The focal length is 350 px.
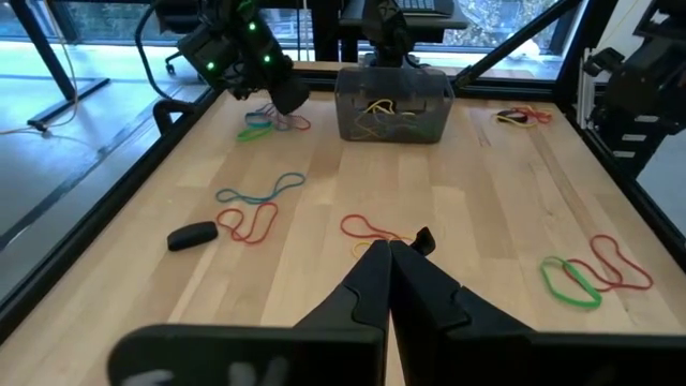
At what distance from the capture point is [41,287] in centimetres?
36.9

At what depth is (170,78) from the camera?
9.717 feet

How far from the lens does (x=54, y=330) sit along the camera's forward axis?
34.0 cm

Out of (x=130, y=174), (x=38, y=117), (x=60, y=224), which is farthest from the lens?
(x=38, y=117)

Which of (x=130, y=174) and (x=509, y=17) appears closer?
(x=130, y=174)

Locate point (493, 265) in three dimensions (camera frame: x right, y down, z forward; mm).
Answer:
(172, 80, 402)

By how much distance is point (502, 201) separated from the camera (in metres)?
0.49

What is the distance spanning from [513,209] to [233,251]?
0.37 meters

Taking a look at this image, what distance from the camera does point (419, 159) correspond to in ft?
1.84

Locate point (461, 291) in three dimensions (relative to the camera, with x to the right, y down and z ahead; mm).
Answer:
(24, 20, 72)

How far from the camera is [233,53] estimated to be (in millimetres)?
510

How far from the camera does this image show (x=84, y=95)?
8.935 ft

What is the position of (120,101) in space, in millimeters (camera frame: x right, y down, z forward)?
(-1754, -740, 2673)

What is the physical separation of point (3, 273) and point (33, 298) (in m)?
1.57

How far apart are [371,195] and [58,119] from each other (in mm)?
2916

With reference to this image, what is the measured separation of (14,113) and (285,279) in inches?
127.43

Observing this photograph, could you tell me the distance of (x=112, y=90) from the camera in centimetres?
279.9

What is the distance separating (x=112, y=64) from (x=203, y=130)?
337.0 cm

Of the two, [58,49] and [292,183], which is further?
[58,49]

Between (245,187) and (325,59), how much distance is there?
0.67 meters

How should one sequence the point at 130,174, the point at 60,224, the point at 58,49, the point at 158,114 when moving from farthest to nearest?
the point at 58,49 → the point at 60,224 → the point at 158,114 → the point at 130,174

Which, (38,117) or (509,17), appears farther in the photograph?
(509,17)

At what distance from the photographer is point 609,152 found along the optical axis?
0.57 m
